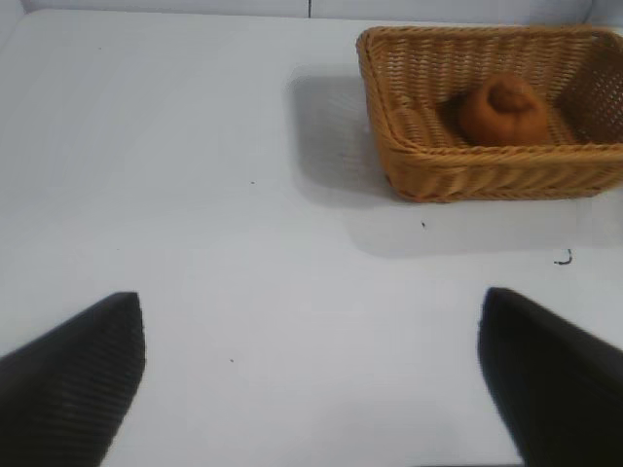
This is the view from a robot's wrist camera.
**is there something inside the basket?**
Yes, one item.

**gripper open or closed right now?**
The gripper is open, with its two dark fingers wide apart.

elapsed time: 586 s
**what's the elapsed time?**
The elapsed time is 586 s.

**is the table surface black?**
No, it's white.

**Which would the camera see as farther away: the spot at [396, 68] or the basket at [487, 165]? Answer in JSON.**
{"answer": "spot at [396, 68]"}

